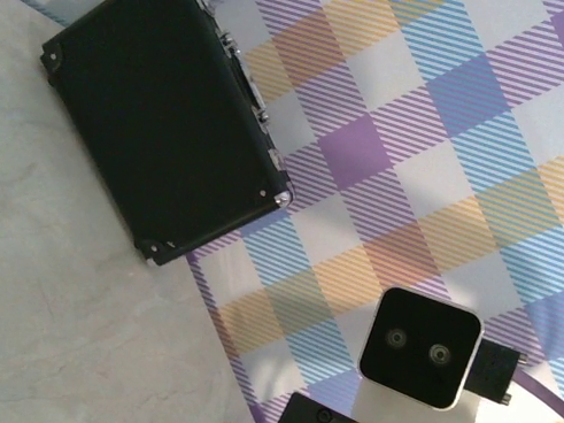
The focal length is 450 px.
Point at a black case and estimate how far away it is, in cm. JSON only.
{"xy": [162, 115], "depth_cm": 52.2}
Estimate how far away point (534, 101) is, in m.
0.615
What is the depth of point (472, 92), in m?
0.633
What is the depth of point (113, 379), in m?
0.454
